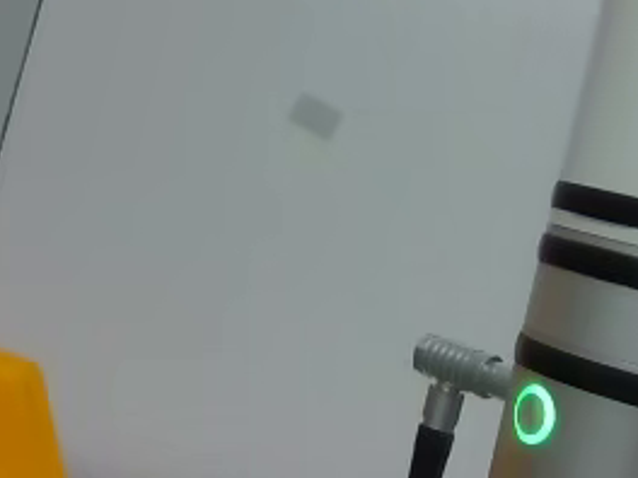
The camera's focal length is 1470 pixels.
At what distance from the camera does the spot at (x=39, y=288) appear?
Options: 94.3cm | 49.8cm | 178.5cm | 337.9cm
94.3cm
As seen in the photo, which lies farther from the camera: the spot at (x=22, y=447) or the spot at (x=361, y=329)?
Options: the spot at (x=361, y=329) | the spot at (x=22, y=447)
the spot at (x=361, y=329)
How far away from the viewer does the spot at (x=508, y=348) sit?
Options: 9.1cm | 19.5cm | 41.8cm | 89.3cm
89.3cm
Taking depth into account, what's the distance between the spot at (x=356, y=245) and the spot at (x=453, y=302)?
Options: 1.4cm | 3.9cm | 6.7cm | 2.3cm
6.7cm
Estimate how far the spot at (x=361, y=329) lies from the spot at (x=395, y=1) in the physical scene.
Options: 40.0cm | 20.2cm | 10.2cm
20.2cm
The spot at (x=453, y=302) is how far from the camera?
Options: 46.3cm | 89.6cm | 173.5cm
89.6cm
What's the distance to the spot at (x=356, y=245) from the camera position?
Options: 163.0cm | 90.6cm
90.6cm
